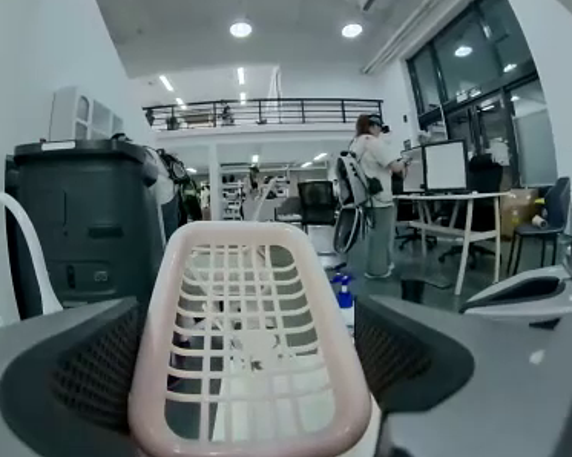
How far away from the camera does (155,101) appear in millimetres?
5197

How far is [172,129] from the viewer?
212.75 inches

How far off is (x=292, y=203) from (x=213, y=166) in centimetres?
312.5

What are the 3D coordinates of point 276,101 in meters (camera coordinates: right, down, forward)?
(-0.171, -3.460, 5.774)

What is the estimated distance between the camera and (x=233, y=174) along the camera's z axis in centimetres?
591.1

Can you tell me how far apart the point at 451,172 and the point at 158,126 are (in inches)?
253.25

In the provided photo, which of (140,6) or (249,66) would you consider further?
(249,66)

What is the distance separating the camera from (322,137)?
6080mm

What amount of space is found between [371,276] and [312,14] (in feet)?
19.918

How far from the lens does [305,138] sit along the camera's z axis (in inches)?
235.17

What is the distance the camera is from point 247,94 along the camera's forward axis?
5.754 meters

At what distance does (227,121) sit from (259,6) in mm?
3081

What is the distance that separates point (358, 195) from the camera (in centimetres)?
201.9

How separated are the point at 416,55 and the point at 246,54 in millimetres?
4901

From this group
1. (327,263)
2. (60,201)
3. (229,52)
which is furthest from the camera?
(229,52)

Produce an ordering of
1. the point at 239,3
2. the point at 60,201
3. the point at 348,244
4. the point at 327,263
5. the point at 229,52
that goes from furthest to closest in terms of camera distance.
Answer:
the point at 229,52 > the point at 239,3 > the point at 327,263 > the point at 348,244 > the point at 60,201

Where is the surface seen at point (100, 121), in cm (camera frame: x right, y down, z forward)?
(-186.5, -104.7, 171.9)

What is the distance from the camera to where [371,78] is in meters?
6.236

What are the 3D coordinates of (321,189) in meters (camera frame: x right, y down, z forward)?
(0.463, -0.499, 2.987)

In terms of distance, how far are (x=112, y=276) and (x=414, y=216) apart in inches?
124.22

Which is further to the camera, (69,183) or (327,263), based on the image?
(327,263)

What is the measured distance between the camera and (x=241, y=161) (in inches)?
232.38

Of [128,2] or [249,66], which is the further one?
[249,66]
